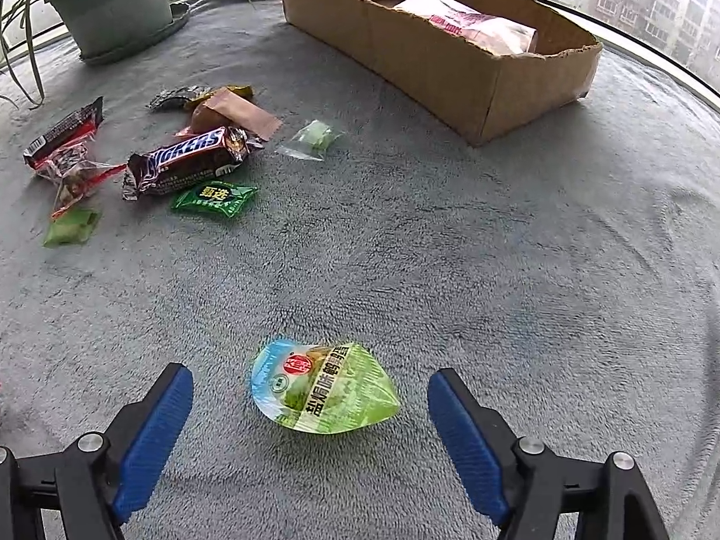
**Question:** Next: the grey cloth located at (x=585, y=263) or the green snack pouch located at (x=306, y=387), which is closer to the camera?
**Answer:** The green snack pouch

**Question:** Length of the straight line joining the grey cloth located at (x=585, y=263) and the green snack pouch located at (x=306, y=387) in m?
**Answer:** 0.153 meters

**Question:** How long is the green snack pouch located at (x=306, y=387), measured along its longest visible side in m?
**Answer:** 0.049 meters

